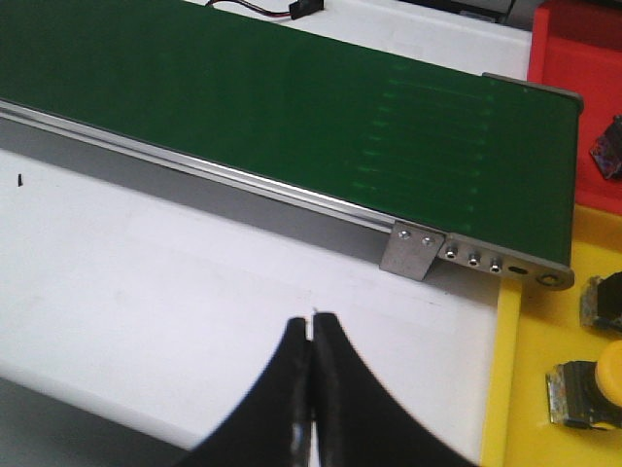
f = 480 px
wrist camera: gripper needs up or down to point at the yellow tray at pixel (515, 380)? Down
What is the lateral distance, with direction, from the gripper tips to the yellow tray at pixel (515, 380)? Right: 13.6 cm
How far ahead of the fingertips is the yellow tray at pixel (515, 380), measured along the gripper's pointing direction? 17.1 cm
